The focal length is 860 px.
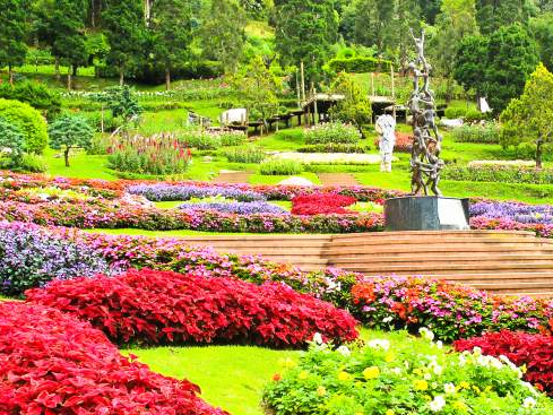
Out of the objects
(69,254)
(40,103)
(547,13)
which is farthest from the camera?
(547,13)

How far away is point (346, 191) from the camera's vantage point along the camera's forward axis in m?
25.6

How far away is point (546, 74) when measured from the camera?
3921 centimetres

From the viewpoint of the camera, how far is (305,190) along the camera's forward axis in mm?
25720

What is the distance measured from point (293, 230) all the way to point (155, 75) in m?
43.6

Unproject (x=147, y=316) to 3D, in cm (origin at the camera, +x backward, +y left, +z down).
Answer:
(-789, 117, 100)

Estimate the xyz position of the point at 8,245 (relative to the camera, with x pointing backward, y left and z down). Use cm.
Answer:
(-977, 297, 44)

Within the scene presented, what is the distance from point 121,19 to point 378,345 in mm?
49607

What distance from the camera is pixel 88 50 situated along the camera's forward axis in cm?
5510

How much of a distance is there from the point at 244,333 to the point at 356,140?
122 feet

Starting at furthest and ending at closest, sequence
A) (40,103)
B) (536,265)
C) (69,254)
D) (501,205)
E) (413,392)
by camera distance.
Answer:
(40,103)
(501,205)
(536,265)
(69,254)
(413,392)

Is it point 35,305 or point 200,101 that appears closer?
point 35,305

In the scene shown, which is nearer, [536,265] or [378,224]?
[536,265]

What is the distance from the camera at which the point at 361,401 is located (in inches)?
245

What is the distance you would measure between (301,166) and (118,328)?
27726mm

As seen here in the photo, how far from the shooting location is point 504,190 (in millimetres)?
32656

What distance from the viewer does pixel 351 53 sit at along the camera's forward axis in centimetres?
7296

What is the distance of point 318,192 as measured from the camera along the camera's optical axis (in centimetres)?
2475

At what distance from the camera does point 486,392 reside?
261 inches

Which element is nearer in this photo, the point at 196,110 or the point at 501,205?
the point at 501,205

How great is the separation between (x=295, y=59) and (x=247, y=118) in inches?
336

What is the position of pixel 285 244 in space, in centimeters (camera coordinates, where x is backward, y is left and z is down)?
(-1364, -16, 60)

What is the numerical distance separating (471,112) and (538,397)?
51.3 meters
